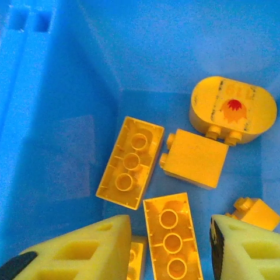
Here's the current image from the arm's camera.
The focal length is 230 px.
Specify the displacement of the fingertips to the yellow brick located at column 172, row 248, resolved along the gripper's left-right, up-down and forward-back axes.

0 cm right, 6 cm down, 4 cm forward

